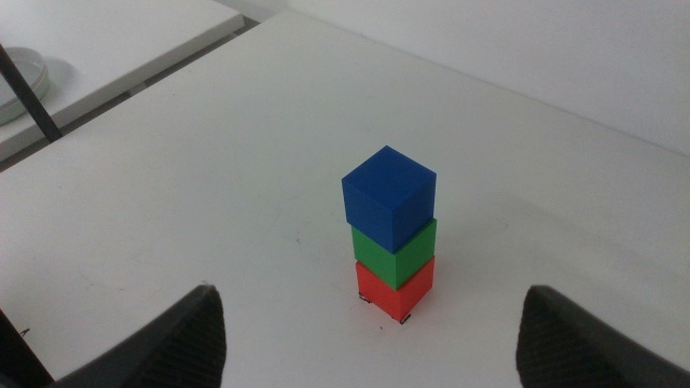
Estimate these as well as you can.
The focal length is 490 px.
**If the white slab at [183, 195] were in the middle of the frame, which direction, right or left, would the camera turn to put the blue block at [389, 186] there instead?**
right

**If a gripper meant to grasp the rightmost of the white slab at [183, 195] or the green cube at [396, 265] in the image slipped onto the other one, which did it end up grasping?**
the white slab

